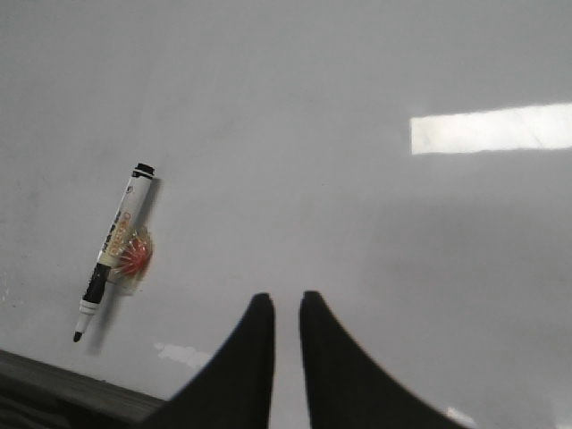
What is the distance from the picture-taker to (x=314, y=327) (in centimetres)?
10.0

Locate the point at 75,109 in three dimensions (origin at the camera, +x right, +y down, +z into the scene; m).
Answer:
(-0.212, -0.095, 0.437)

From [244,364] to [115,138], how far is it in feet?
1.197

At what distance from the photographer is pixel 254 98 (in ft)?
1.141

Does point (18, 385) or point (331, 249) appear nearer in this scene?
point (331, 249)

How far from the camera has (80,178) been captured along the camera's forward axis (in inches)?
15.97

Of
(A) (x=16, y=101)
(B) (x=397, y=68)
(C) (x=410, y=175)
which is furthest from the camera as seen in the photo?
(A) (x=16, y=101)

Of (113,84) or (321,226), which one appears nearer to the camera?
(321,226)

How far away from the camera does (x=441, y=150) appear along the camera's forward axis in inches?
10.94

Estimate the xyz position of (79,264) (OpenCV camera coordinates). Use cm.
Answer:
(-18.0, 5.0, 37.8)

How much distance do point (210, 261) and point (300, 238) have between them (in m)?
0.073

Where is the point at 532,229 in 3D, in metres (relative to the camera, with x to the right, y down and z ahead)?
(0.135, 0.013, 0.246)

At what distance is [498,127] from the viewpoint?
268 mm

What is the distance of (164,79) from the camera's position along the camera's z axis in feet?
1.299

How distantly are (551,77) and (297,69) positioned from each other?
0.561 ft

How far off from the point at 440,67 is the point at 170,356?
0.898 ft

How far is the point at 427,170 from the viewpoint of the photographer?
27.8cm

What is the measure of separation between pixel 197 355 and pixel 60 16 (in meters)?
0.414

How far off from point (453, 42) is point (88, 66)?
351mm

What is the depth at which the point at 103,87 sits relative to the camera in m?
0.428

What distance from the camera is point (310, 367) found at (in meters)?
0.099

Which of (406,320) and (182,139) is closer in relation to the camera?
(406,320)

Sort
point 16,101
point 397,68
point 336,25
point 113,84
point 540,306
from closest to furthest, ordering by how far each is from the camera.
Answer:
point 540,306
point 397,68
point 336,25
point 113,84
point 16,101
